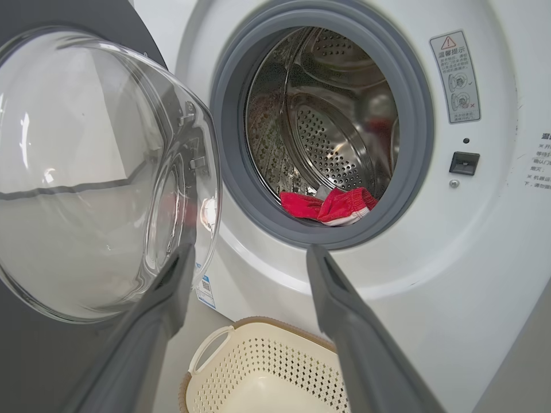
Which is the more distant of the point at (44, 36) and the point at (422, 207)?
The point at (422, 207), it's more distant.
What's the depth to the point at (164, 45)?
Looks like 459 millimetres.
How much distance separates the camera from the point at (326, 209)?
Estimated at 494 millimetres.
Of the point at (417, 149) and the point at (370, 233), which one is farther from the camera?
The point at (370, 233) is deeper.
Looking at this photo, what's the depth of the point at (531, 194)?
Its depth is about 268 millimetres.
